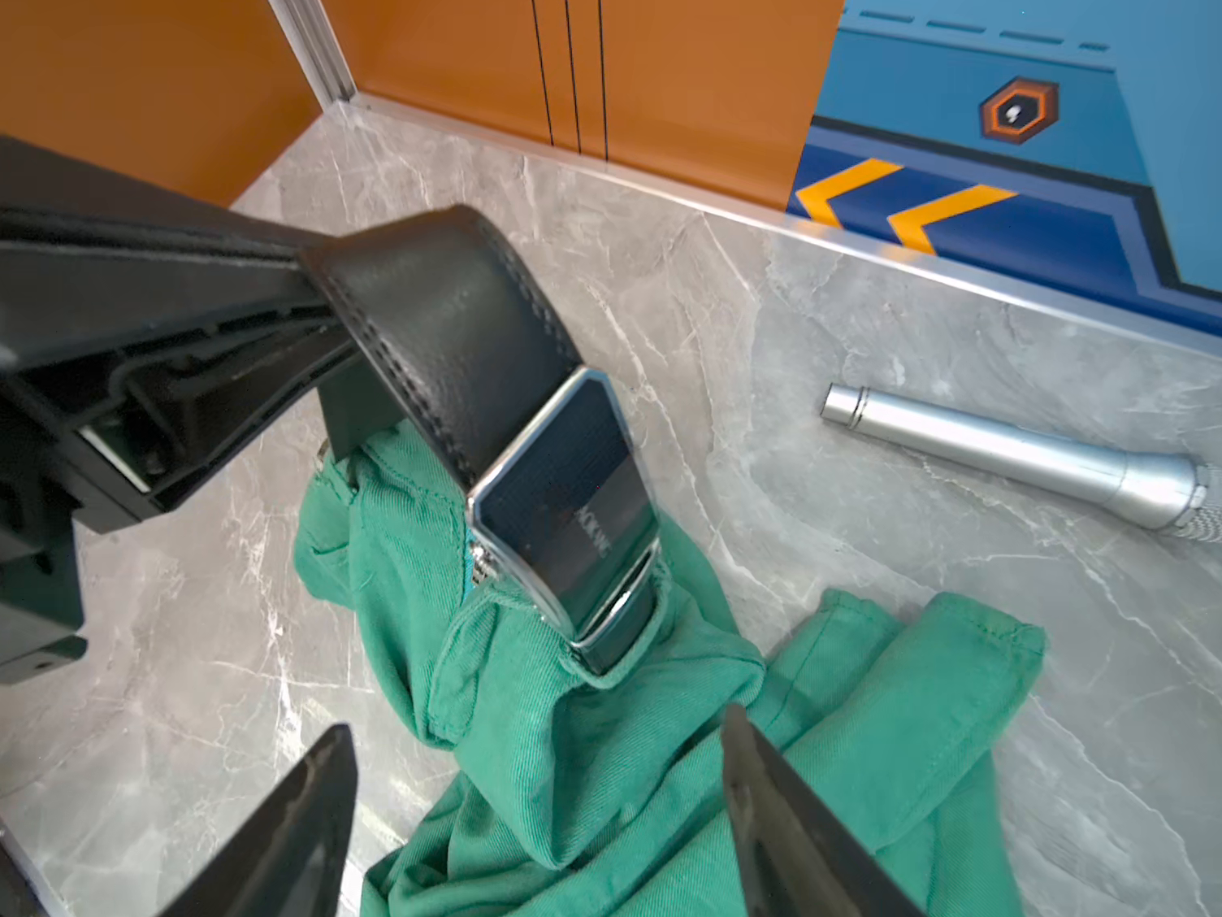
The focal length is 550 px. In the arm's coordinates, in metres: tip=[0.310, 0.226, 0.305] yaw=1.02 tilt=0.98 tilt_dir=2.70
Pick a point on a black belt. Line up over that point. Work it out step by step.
Black belt: at (453, 319)
Where the gripper would land: (608, 764)
Offset right in the picture ≈ -0.015 m
Offset up in the picture ≈ 0.073 m
Picture right, in the arm's axes = (cos(yaw), sin(yaw)) = (cos(1.02), sin(1.02)) = (0.523, 0.852)
Picture up, in the arm's axes = (-sin(yaw), cos(yaw)) = (-0.852, 0.523)
Move = offset right · picture right + offset up · picture up = -0.015 · (0.523, 0.852) + 0.073 · (-0.852, 0.523) = (-0.070, 0.025) m
Target = tip + move = (0.310, 0.226) + (-0.070, 0.025) = (0.240, 0.251) m
Length of the move = √((-0.070)² + 0.025²) = 0.074 m
Lined up already (within 0.02 m)? 0.074 ≥ 0.02, so no
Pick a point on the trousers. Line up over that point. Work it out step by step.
Trousers: at (620, 790)
Where the gripper would land: (608, 764)
Offset right in the picture ≈ 0.005 m
Offset up in the picture ≈ -0.011 m
Picture right, in the arm's axes = (cos(yaw), sin(yaw)) = (cos(1.02), sin(1.02)) = (0.523, 0.852)
Picture up, in the arm's axes = (-sin(yaw), cos(yaw)) = (-0.852, 0.523)
Move = offset right · picture right + offset up · picture up = 0.005 · (0.523, 0.852) + (-0.011) · (-0.852, 0.523) = (0.012, -0.001) m
Target = tip + move = (0.310, 0.226) + (0.012, -0.001) = (0.322, 0.225) m
Length of the move = √(0.012² + (-0.001)²) = 0.012 m
Lined up already (within 0.02 m)? 0.012 < 0.02, so yes
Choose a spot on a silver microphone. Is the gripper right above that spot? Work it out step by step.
Silver microphone: at (1026, 461)
Where the gripper would land: (608, 764)
Offset right in the picture ≈ 0.282 m
Offset up in the picture ≈ 0.166 m
Picture right, in the arm's axes = (cos(yaw), sin(yaw)) = (cos(1.02), sin(1.02)) = (0.523, 0.852)
Picture up, in the arm's axes = (-sin(yaw), cos(yaw)) = (-0.852, 0.523)
Move = offset right · picture right + offset up · picture up = 0.282 · (0.523, 0.852) + 0.166 · (-0.852, 0.523) = (0.006, 0.327) m
Target = tip + move = (0.310, 0.226) + (0.006, 0.327) = (0.316, 0.553) m
Length of the move = √(0.006² + 0.327²) = 0.327 m
Lined up (within 0.02 m)? 0.327 ≥ 0.02, so no
